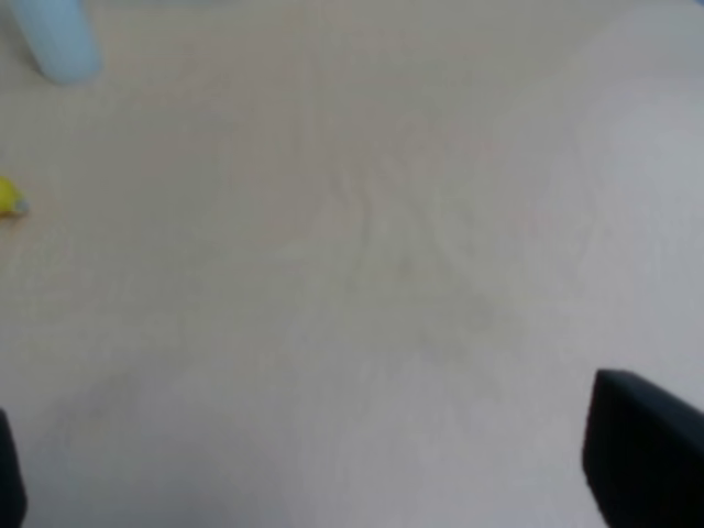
Is it the surface at (622, 201) or the surface at (327, 373) that's farther from the camera?
It would be the surface at (622, 201).
In terms of distance to the camera, which is greater: the surface at (623, 45) or the surface at (425, 222)?
The surface at (623, 45).
What's the depth to the surface at (414, 336)? No need to be exact.
Approximately 406 mm.
What's the range from the camera to the surface at (425, 381)? No need to be exact.
About 390 mm.
How much distance lies between the surface at (425, 222) and the surface at (327, 373), point to point? No need to be exact.
About 127 mm, straight-line.
How far does the surface at (337, 400) lie from the point of view of this shot? No need to be exact.
Approximately 385 mm.
Could you work out the distance between the surface at (414, 336) and the surface at (337, 400)? No need to be exact.
Estimated: 62 mm.
